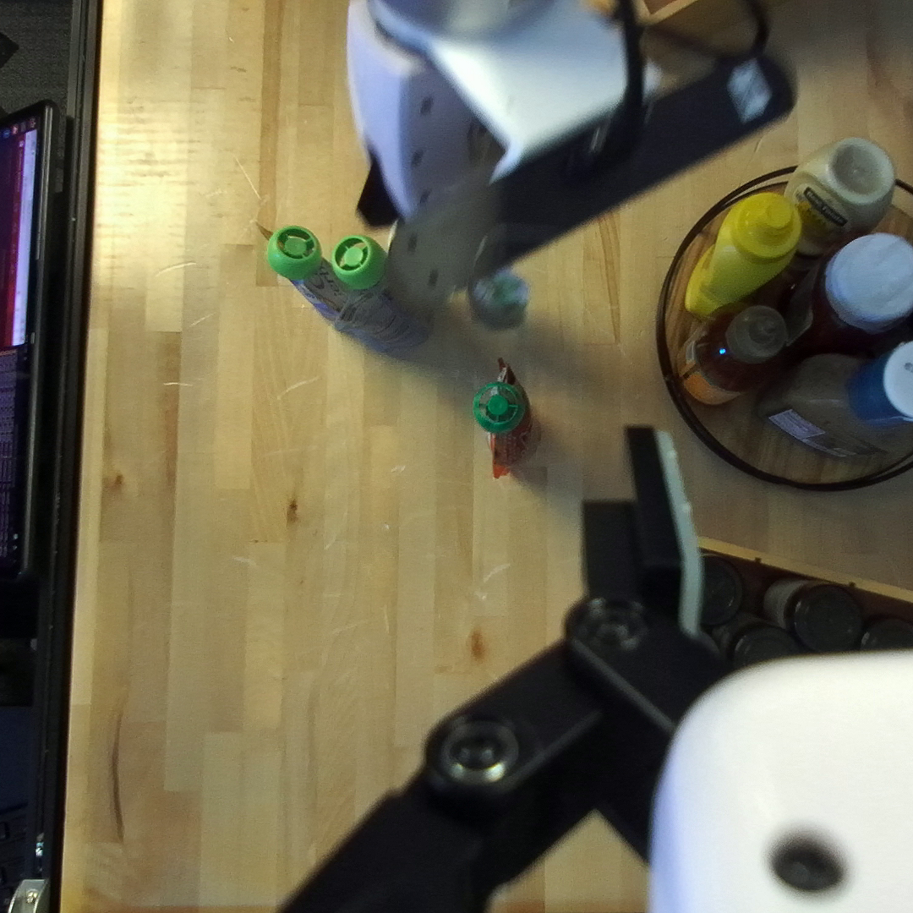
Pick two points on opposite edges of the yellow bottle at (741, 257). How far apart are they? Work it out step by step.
Real size ≈ 4.2 cm
Edge pixels: (715, 241), (772, 276)
Apparent size = √((772 - 715)² + (276 - 241)²) = 67 px
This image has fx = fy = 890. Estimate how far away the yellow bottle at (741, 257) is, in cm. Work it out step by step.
Distance from the camera = focal length × real size / apparent size = 890 × 4.2 / 67 = 55.8 cm
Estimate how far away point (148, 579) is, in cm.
67.1
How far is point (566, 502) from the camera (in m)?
0.678
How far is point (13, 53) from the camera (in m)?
1.520
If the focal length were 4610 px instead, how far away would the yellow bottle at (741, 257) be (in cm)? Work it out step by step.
Distance from the camera = focal length × real size / apparent size = 4610 × 4.2 / 67 = 289.0 cm
